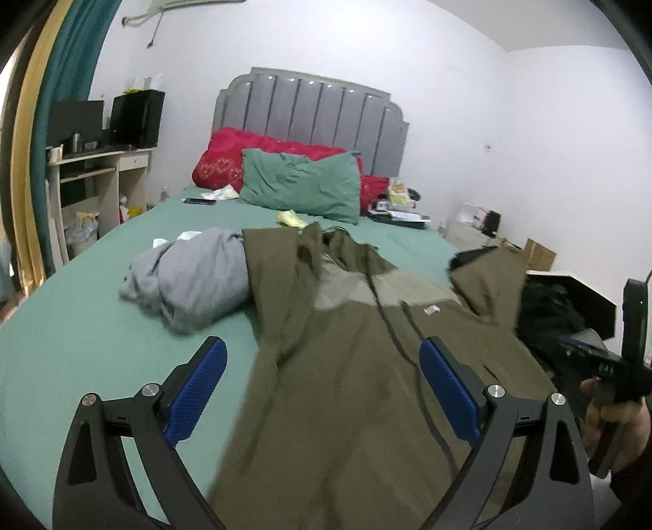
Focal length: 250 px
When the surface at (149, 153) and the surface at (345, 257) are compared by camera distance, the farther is the surface at (149, 153).
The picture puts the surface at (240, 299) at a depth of 0.44 m.
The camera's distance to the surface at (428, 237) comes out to 1.25 m.
